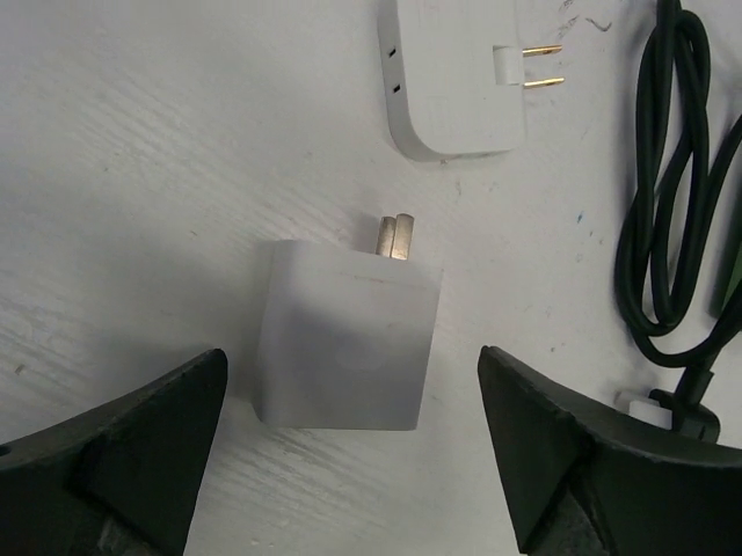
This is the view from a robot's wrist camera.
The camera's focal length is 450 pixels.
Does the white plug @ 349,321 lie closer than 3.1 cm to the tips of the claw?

Yes

